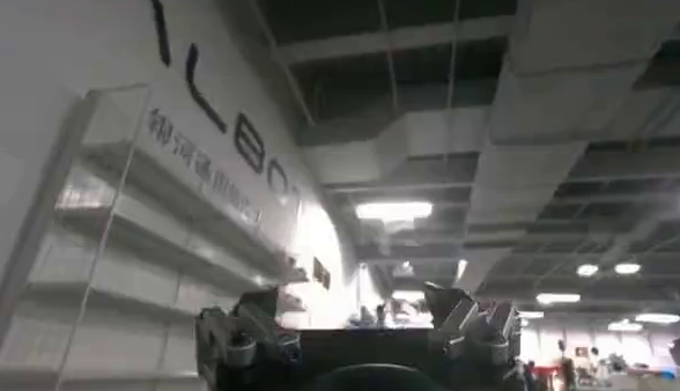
From the lens, point x=377, y=146 is about 5.74 m away.
Measured from the camera, point x=13, y=253 is 1.55 m away.
Point x=655, y=111 appears at a camera distance of 5.04 m.
Of point x=547, y=29 and point x=406, y=170, the one sitting further away is point x=406, y=170.
The z-distance from the camera to point x=342, y=170 is 6.54 m.
The distance from the camera to point x=71, y=317 is 1.67 m.
distance from point x=342, y=170 to point x=547, y=29 is roughly 3.72 m
